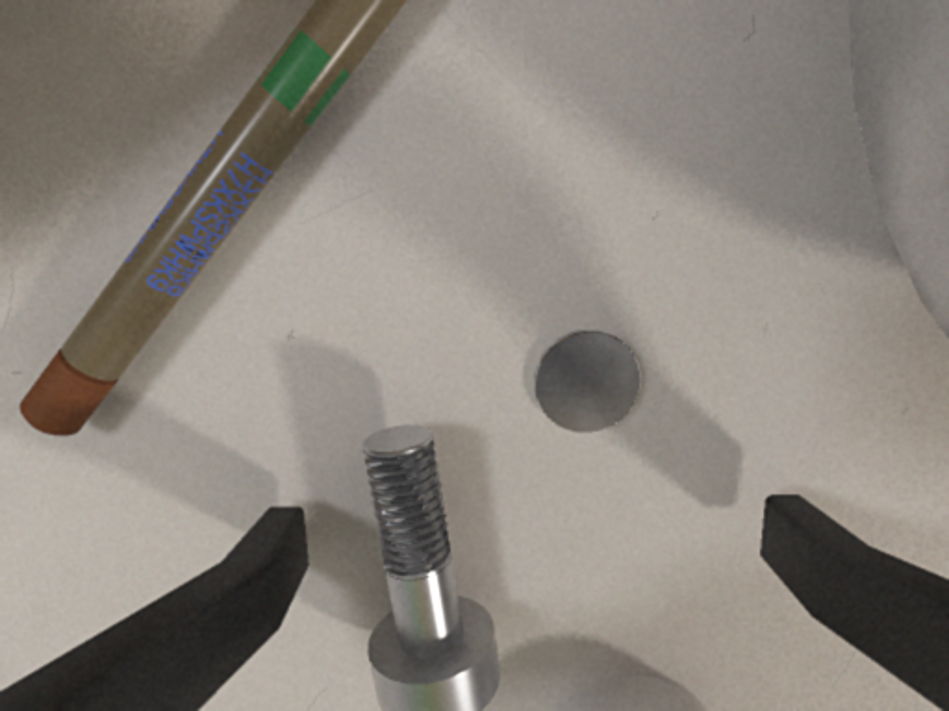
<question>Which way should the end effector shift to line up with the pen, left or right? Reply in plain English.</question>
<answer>For the pen, it's left.</answer>
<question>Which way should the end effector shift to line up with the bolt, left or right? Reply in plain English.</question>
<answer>For the bolt, it's left.</answer>
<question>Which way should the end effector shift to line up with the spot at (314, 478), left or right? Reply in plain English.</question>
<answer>For the spot at (314, 478), it's left.</answer>
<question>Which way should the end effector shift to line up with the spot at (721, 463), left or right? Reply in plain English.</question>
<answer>For the spot at (721, 463), it's right.</answer>
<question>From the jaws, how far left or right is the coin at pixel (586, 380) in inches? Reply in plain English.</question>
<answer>Around 0.4 inches right.</answer>
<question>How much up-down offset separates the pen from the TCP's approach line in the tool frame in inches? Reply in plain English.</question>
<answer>Offset is 2.2 inches up.</answer>
